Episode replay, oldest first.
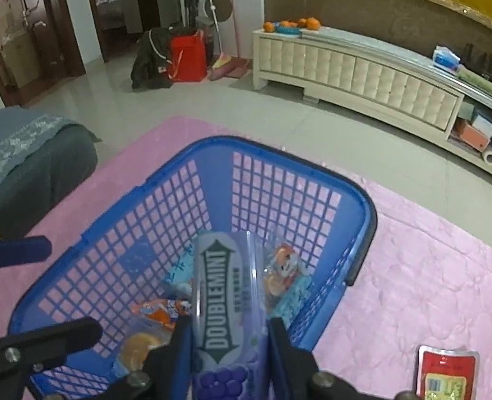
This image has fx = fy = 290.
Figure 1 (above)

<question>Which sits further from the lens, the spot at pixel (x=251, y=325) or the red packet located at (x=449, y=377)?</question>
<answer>The red packet located at (x=449, y=377)</answer>
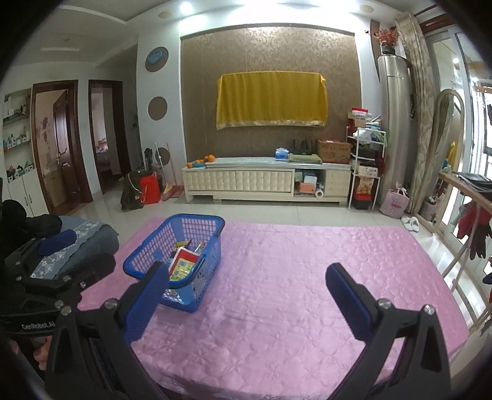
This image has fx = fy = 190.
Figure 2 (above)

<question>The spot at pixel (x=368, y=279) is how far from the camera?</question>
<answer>Around 41.0 cm</answer>
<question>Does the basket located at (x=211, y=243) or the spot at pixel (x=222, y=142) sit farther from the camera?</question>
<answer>The spot at pixel (x=222, y=142)</answer>
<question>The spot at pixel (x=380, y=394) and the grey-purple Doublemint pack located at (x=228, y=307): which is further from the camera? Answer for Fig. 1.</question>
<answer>The spot at pixel (x=380, y=394)</answer>
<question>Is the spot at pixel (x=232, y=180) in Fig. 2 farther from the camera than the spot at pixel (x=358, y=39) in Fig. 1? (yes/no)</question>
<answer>Yes</answer>
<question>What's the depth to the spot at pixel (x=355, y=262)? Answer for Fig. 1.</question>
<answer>Around 17.4 cm</answer>
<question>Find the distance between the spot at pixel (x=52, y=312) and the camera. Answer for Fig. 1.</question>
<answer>Around 17.1 cm</answer>
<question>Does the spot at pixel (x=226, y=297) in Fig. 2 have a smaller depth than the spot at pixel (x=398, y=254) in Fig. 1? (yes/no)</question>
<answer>No</answer>
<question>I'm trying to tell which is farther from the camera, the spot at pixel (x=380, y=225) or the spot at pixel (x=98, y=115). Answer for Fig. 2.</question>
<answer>The spot at pixel (x=98, y=115)</answer>
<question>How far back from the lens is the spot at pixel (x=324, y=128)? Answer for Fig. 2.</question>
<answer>Around 176.0 cm</answer>
